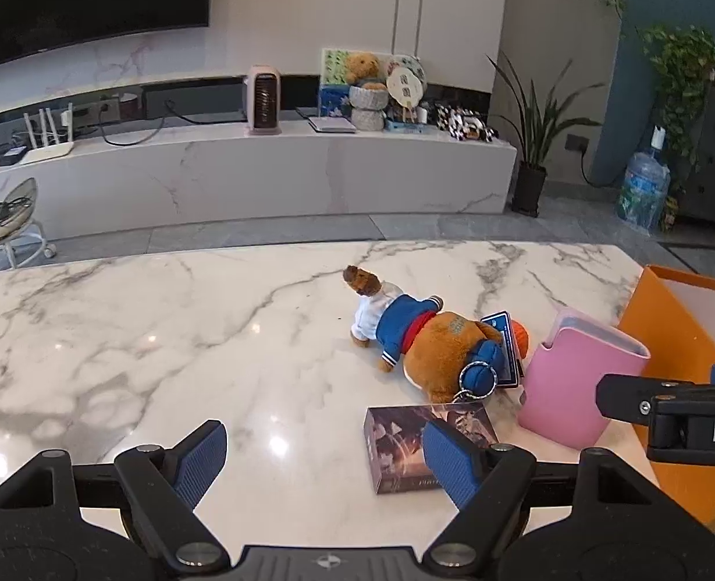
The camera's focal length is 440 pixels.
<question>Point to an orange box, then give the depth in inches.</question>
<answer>(674, 343), 11.2 in</answer>
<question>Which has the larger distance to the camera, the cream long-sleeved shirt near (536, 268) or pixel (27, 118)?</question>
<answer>Not visible.</answer>
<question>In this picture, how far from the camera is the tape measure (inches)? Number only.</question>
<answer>No tape measure in view.</answer>
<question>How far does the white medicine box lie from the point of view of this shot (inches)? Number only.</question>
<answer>Can't see any white medicine box.</answer>
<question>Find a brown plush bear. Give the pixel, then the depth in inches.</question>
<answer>(426, 337), 12.9 in</answer>
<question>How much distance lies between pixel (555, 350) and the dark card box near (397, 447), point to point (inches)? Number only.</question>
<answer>5.0</answer>
